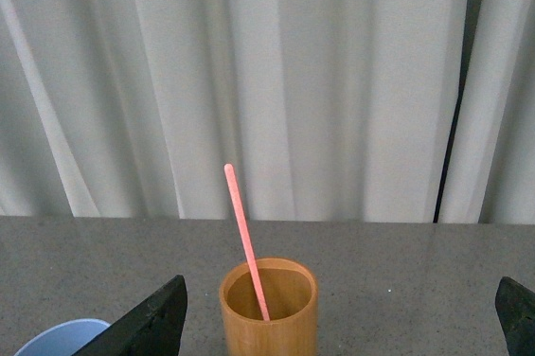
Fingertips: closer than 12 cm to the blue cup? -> Nope.
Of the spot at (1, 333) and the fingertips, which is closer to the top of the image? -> The fingertips.
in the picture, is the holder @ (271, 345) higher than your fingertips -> Nope.
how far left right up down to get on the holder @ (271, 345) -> 3.3 cm to the left and 16.8 cm down.
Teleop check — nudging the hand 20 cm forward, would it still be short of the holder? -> Nope.
